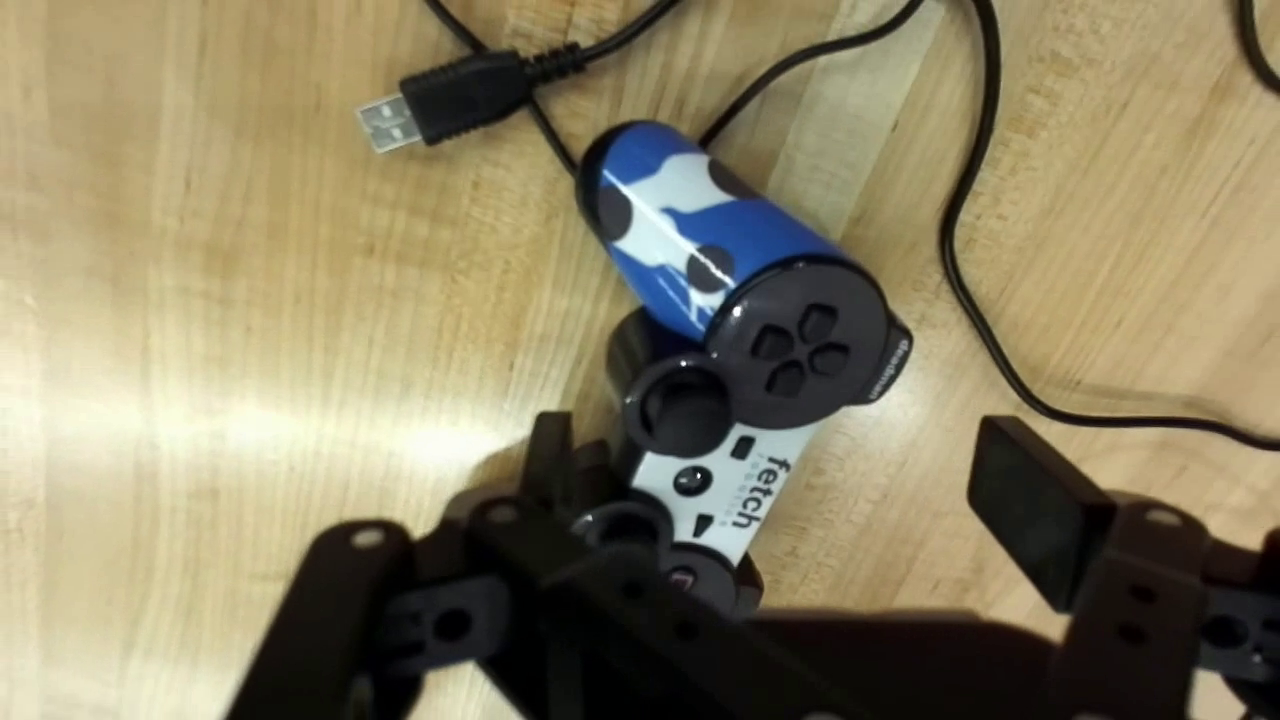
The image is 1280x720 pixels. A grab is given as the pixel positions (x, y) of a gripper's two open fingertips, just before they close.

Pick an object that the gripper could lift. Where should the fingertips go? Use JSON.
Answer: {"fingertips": [[561, 365], [874, 196]]}

